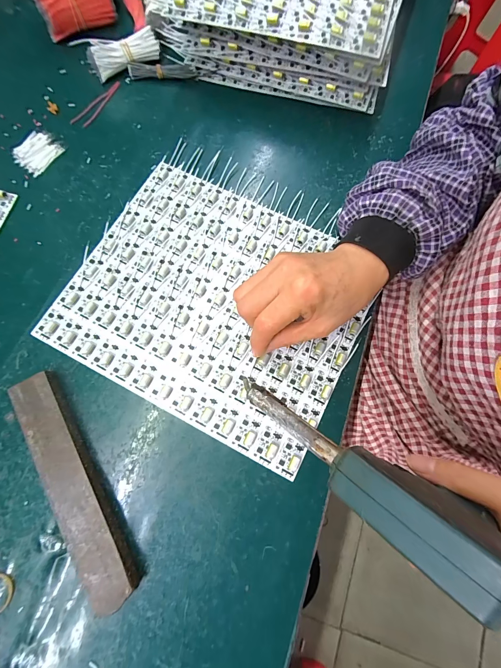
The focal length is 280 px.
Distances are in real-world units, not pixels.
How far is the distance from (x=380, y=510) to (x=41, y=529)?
272 millimetres

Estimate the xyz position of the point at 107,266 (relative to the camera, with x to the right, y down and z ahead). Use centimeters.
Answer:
(-15.4, -7.2, 29.7)

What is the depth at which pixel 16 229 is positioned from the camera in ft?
1.012

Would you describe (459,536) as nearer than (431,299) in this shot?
Yes

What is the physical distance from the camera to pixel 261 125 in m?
0.352

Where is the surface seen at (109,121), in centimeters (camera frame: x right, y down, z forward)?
(-18.0, -27.1, 35.3)

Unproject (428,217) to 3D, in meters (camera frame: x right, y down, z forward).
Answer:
(0.148, -0.097, 0.230)

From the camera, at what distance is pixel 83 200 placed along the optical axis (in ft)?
1.052

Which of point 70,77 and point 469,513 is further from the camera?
point 70,77

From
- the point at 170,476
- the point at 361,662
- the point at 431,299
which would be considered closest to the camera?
the point at 170,476

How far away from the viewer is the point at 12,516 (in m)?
0.237

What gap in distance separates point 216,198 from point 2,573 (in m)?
0.398

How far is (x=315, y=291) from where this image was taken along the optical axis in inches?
7.71

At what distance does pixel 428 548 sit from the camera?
12.4 cm

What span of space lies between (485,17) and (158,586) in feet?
6.096

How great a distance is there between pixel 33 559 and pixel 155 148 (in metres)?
0.435

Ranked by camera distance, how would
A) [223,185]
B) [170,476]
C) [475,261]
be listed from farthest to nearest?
[223,185]
[170,476]
[475,261]

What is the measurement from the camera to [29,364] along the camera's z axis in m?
0.270

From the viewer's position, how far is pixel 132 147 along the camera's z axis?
34.2 centimetres

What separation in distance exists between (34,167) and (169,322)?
0.857 feet

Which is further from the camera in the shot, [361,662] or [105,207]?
[361,662]

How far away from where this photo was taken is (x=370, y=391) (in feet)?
1.051

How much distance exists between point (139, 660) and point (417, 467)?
10.04 inches
